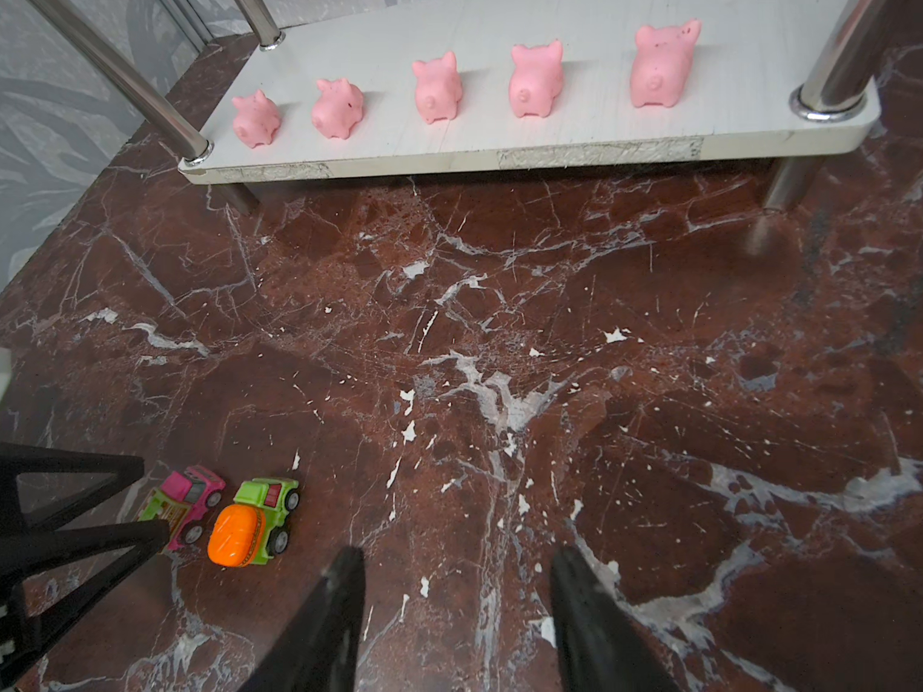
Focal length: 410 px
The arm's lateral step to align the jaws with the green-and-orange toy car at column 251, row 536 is 4.4 inches left.
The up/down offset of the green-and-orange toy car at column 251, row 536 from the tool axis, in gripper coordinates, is 4.5 inches down.
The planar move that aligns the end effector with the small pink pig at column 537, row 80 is 2.2 inches right and 4.1 inches up.
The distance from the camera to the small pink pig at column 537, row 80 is 9.8 inches.
